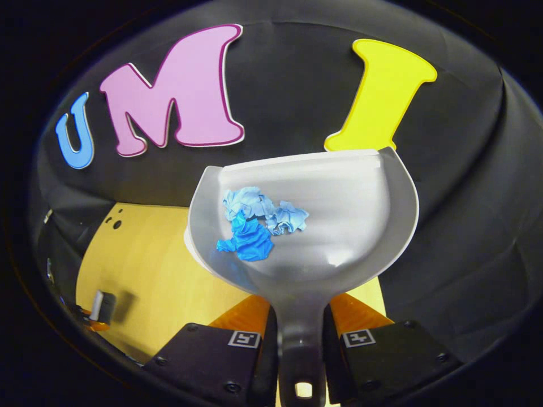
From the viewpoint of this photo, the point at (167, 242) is 38.6 cm away.
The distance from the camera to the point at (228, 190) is 19.6 cm.
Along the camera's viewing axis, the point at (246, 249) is 16.7 cm out.
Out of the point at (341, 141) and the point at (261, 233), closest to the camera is the point at (261, 233).
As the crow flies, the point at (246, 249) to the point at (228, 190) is 7.6 cm.
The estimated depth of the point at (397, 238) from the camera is 11.6 cm.
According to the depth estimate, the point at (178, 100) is 19.5 cm from the camera.
